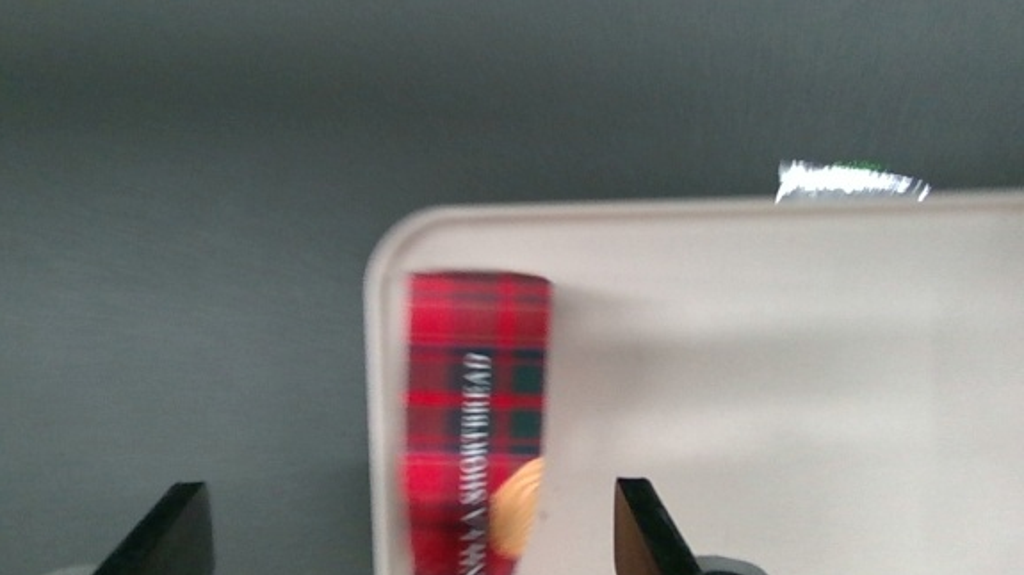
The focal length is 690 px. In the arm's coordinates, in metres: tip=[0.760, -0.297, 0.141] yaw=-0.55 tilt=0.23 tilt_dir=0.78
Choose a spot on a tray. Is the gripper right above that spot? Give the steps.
Tray: pixel (775, 415)
Spot straight below the gripper: (409, 461)
Offset right in the picture ≈ 0.159 m
Offset up in the picture ≈ -0.008 m, after correcting for the viewing angle (in raw pixels, the point is above the landing spot)
Picture right, in the arm's axes = (cos(yaw), sin(yaw)) = (cos(-0.55), sin(-0.55)) = (0.853, -0.523)
Picture up, in the arm's axes = (-sin(yaw), cos(yaw)) = (0.523, 0.853)
Move = offset right × picture right + offset up × picture up = 0.159 × (0.853, -0.523) + (-0.008) × (0.523, 0.853) = (0.131, -0.090) m
Target = tip + move = (0.760, -0.297) + (0.131, -0.090) = (0.891, -0.387) m
Distance to move = √(0.131² + (-0.090)²) = 0.159 m
Lined up (within 0.02 m)? 0.159 ≥ 0.02, so no
